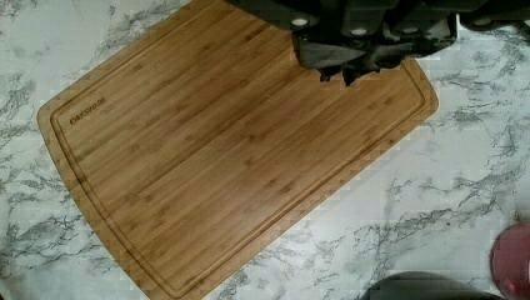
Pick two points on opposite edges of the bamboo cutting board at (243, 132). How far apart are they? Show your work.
Physical span ~ 29.2 cm
Endpoints: (157, 25), (306, 211)
Span in the image = sqrt((306 - 157)**2 + (211 - 25)**2) = 238 px
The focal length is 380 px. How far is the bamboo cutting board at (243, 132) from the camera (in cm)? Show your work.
Distance from the camera = focal length * physical span / span in the image = 380 * 29.2 / 238 = 46.6 cm
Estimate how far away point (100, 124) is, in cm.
46.1
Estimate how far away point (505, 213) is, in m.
0.458
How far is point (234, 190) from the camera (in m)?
0.441
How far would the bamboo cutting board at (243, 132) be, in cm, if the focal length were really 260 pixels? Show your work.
Distance from the camera = focal length * physical span / span in the image = 260 * 29.2 / 238 = 31.9 cm
